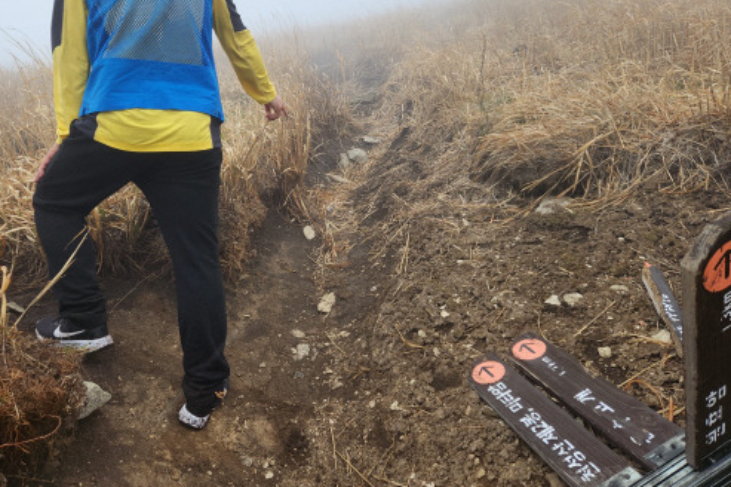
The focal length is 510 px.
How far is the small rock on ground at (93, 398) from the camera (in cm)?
177.6
